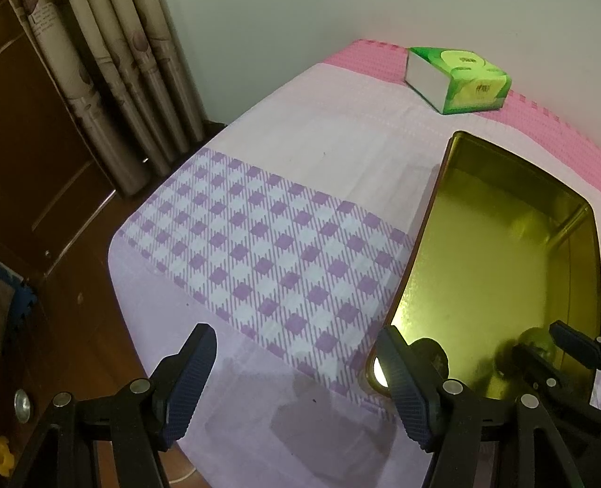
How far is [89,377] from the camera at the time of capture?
67.3 cm

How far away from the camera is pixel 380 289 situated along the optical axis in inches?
8.17

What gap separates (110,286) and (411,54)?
1045 mm

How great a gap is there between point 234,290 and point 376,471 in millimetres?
172

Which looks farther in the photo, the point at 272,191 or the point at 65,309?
the point at 65,309

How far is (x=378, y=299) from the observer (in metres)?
0.204

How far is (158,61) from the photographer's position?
0.746 metres

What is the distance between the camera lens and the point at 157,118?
0.880 metres

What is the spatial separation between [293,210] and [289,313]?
0.091 m

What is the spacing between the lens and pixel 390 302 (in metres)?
0.202

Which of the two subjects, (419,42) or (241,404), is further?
(419,42)

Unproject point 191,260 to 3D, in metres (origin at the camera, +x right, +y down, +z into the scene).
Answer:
(-0.094, 0.014, 0.235)

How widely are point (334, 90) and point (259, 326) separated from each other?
1.048 feet

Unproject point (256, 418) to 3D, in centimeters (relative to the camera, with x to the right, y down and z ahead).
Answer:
(-3.0, 11.8, 16.8)

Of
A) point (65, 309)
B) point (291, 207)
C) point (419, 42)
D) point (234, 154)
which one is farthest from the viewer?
point (65, 309)

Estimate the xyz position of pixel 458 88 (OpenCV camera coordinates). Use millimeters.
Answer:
(197, -194, 282)

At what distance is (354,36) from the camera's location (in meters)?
0.477

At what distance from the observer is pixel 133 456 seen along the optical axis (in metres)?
0.044

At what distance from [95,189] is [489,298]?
1259 mm

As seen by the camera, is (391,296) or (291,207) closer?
(391,296)

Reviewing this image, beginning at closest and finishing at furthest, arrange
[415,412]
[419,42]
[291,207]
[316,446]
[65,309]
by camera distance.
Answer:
[415,412]
[316,446]
[291,207]
[419,42]
[65,309]

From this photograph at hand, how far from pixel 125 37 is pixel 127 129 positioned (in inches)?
13.04

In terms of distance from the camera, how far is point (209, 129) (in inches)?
42.78
